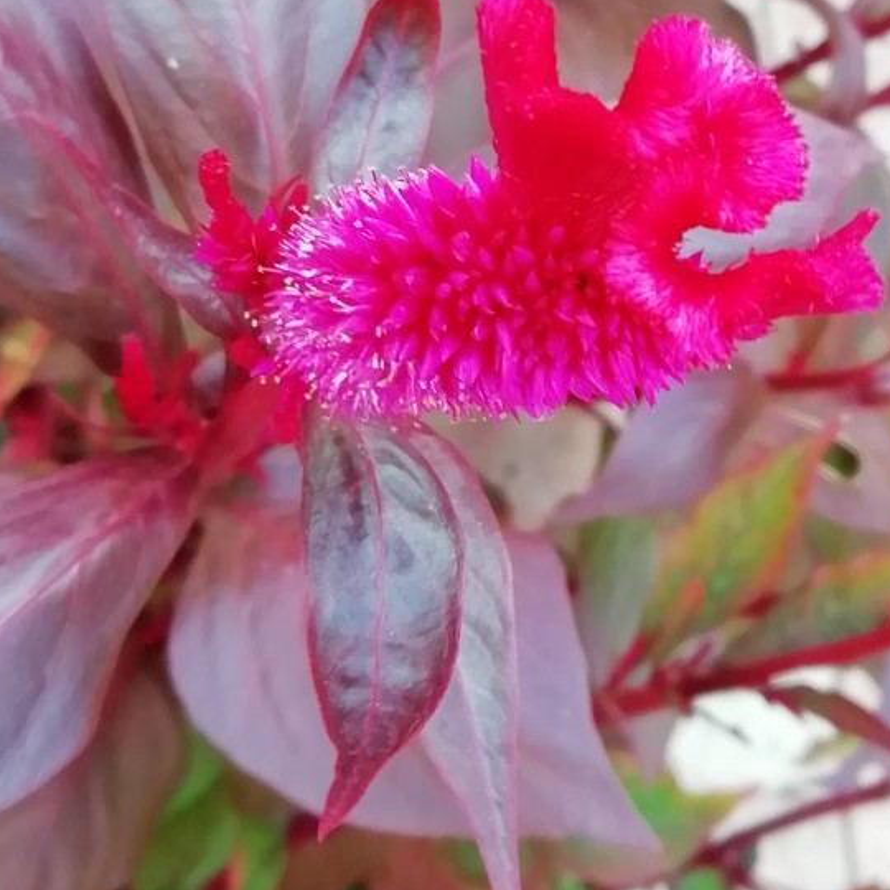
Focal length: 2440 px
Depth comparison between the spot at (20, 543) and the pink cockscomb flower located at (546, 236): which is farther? spot at (20, 543)
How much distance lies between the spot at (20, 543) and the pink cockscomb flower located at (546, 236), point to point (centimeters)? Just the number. 9.9
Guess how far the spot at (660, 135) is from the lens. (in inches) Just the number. 10.5
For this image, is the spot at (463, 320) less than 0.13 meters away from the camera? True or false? False
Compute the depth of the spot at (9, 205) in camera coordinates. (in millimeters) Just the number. 322
